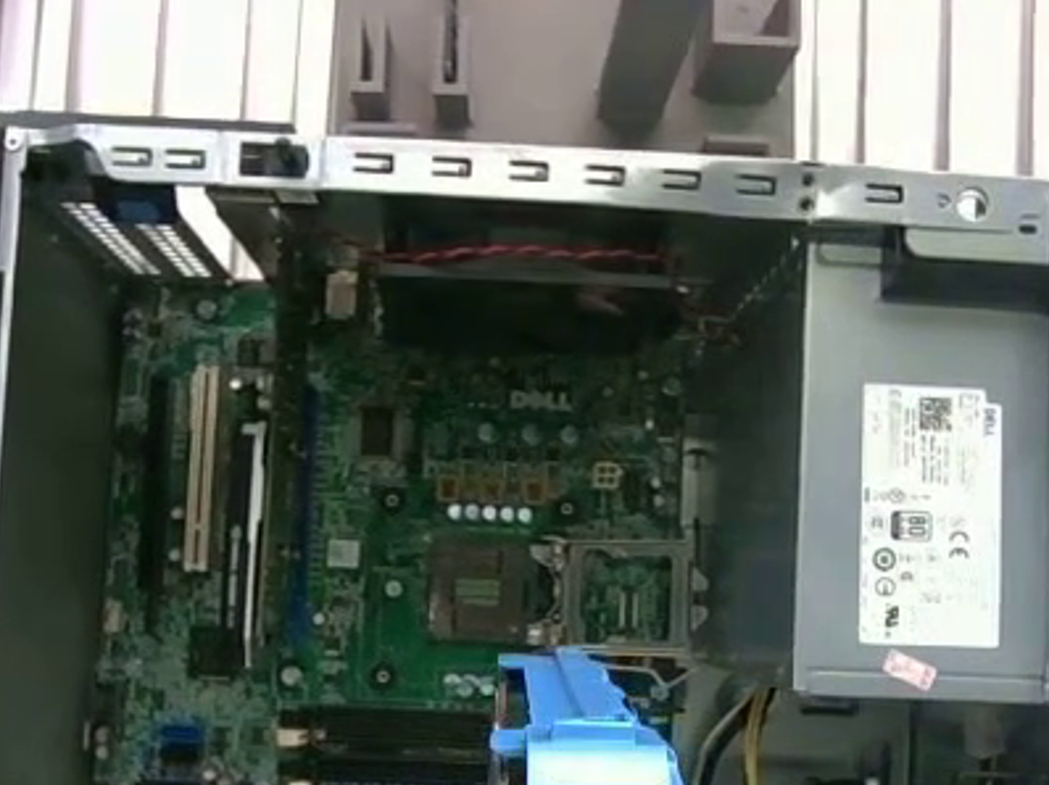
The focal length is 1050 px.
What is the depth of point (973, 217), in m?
0.303
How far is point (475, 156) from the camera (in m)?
0.296
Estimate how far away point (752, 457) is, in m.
0.367
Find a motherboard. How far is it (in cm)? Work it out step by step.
Position in the image: (351, 517)
Opposite edges: (108, 561), (689, 608)
Apparent size = √((689 − 108)² + (608 − 561)²) = 583 px
Actual size ≈ 24.3 cm
Depth = focal length × actual size ÷ apparent size = 1050 × 24.3 ÷ 583 = 43.8 cm
